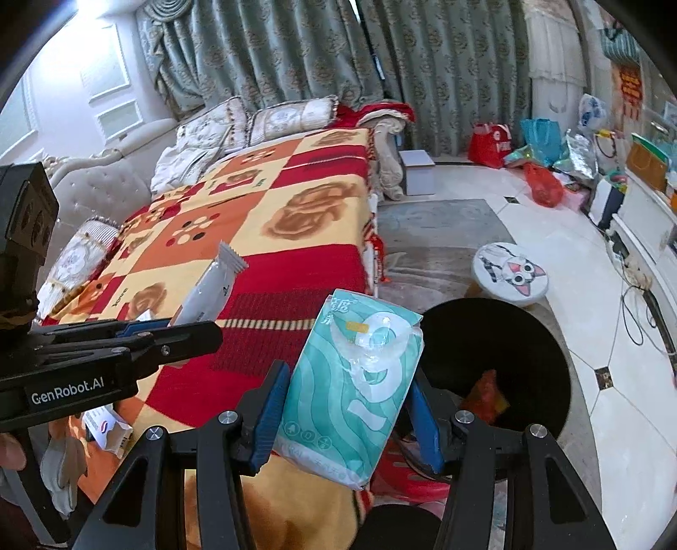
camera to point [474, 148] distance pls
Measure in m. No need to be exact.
1.5 m.
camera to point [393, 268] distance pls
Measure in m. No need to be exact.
1.0 m.
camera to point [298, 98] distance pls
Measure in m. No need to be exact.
1.4 m.
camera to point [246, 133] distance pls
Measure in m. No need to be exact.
1.5 m.
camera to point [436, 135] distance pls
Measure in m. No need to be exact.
1.6 m.
